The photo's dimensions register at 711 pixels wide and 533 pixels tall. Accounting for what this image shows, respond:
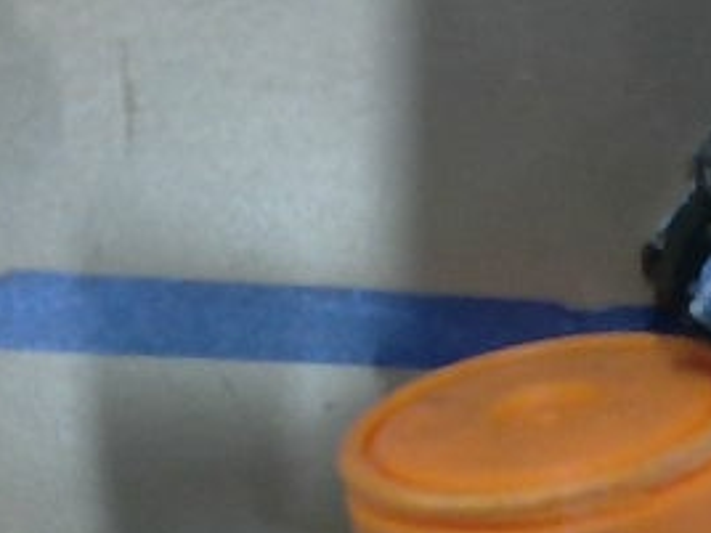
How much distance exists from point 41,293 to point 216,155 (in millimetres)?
28

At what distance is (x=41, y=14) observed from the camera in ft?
0.491

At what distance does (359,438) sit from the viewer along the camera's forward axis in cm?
13.7

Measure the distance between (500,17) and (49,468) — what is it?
0.080 metres

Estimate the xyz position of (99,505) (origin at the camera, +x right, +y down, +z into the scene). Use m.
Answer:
(-0.032, 0.031, 0.163)

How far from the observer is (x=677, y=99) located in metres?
0.148

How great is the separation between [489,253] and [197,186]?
0.036 metres

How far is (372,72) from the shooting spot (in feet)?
0.489

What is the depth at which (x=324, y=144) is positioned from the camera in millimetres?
151

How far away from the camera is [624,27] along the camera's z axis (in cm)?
14.6

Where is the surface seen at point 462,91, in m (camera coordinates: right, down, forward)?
(0.013, -0.021, 0.149)

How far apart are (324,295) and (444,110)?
27 mm

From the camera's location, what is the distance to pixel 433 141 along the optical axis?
5.93 inches

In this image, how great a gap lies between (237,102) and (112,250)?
0.078ft

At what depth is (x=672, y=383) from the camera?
0.130 metres

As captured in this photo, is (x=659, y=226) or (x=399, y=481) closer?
(x=399, y=481)

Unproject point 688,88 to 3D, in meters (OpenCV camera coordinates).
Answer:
(0.041, -0.022, 0.148)

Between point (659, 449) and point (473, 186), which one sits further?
point (473, 186)

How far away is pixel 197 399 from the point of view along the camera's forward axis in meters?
0.159

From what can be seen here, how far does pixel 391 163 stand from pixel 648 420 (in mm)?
48

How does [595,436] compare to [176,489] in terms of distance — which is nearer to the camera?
[595,436]
